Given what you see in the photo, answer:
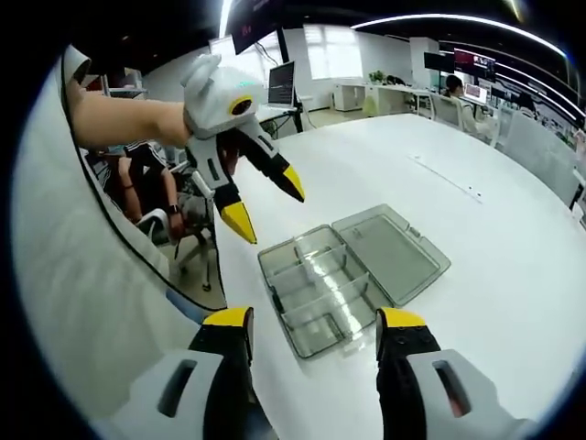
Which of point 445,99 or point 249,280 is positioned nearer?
point 249,280

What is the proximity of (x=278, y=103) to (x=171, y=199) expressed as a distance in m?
0.766

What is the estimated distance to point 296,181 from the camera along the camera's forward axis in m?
0.229

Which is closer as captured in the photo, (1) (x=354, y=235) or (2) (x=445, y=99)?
(1) (x=354, y=235)

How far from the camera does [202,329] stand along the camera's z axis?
0.240ft

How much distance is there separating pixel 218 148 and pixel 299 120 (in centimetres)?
92.3

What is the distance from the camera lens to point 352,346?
19.8cm

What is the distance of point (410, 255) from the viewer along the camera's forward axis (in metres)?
0.264

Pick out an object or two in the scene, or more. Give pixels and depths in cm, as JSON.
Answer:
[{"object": "tray", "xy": [275, 295], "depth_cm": 22.3}, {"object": "seated person", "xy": [156, 196], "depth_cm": 85.3}, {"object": "lid", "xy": [396, 246], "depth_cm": 28.2}]

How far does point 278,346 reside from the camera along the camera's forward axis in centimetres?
21.1

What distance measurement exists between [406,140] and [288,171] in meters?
0.623

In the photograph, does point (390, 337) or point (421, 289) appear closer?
point (390, 337)

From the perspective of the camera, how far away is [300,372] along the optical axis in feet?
0.593

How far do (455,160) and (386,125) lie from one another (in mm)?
422

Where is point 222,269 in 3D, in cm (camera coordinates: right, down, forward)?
(-15.4, 8.3, 31.7)

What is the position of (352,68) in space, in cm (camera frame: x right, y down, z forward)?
(117.3, -399.6, 371.8)

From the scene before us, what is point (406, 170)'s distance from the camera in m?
0.466

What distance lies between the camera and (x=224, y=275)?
0.306 meters
